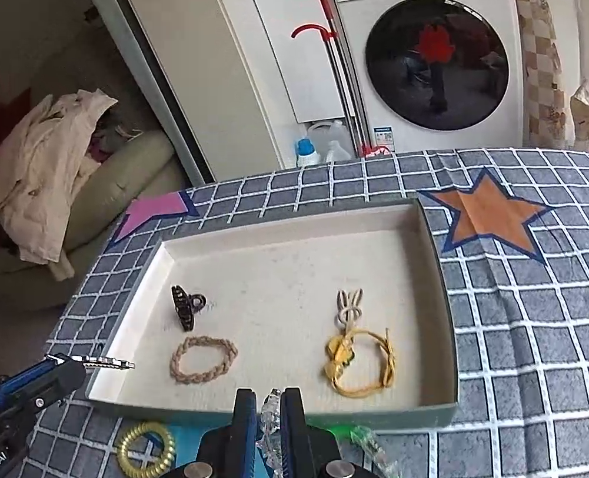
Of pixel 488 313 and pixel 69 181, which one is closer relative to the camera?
pixel 488 313

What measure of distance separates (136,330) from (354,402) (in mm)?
233

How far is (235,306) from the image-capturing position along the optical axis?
334 mm

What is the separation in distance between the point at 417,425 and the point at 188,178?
129.7 cm

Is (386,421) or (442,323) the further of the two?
(442,323)

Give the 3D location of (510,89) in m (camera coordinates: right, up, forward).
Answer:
(0.764, 0.571, 1.048)

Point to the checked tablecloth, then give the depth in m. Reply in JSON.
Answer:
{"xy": [569, 379], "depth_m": 0.194}

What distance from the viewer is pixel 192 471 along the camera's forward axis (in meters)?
0.064

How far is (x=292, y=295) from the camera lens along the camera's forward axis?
32.7cm

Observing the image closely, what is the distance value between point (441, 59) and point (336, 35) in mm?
380

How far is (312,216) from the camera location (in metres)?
0.368

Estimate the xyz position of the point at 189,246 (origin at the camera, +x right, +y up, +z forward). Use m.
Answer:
(-0.121, -0.006, 0.408)

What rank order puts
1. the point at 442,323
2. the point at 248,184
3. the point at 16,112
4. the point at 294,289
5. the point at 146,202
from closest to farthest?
the point at 442,323 → the point at 294,289 → the point at 248,184 → the point at 146,202 → the point at 16,112

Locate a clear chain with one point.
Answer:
(272, 417)

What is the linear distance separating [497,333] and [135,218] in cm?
53.6

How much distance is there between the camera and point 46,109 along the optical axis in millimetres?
1088

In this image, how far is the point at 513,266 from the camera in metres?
0.289

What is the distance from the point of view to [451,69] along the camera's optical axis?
1.060 metres

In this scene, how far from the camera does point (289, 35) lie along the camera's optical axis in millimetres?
1160
